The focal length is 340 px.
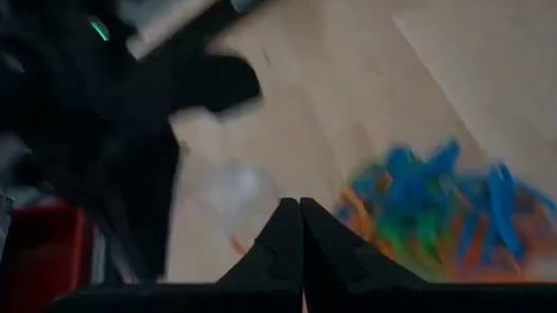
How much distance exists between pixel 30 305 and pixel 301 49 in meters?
1.23

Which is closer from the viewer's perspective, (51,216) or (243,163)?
(243,163)

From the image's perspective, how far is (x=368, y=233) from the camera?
0.988ft

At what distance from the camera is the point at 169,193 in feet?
0.62

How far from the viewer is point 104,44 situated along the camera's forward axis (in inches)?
6.63

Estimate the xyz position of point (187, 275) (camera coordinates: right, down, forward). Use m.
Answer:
(-0.114, 0.149, 0.420)

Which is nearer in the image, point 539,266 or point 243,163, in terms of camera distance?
point 539,266

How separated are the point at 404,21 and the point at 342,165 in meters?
0.19

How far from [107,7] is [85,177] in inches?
3.63

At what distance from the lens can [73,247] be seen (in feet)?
3.94

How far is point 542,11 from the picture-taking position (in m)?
0.33

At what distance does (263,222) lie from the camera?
0.40 m

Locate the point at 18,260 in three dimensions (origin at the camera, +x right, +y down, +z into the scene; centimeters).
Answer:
(-91.2, 36.4, 116.0)

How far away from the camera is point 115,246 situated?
7.16 inches

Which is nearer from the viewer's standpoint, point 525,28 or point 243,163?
point 525,28

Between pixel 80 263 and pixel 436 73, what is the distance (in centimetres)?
124.1

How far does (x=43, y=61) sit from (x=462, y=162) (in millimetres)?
324

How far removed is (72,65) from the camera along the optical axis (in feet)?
0.52

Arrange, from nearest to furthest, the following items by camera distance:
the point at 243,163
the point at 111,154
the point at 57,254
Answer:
1. the point at 111,154
2. the point at 243,163
3. the point at 57,254

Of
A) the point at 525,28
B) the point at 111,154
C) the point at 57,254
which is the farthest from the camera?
the point at 57,254

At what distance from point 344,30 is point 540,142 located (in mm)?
259

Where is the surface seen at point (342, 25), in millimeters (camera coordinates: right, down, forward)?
(85, -175, 449)

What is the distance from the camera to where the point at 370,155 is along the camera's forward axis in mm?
358
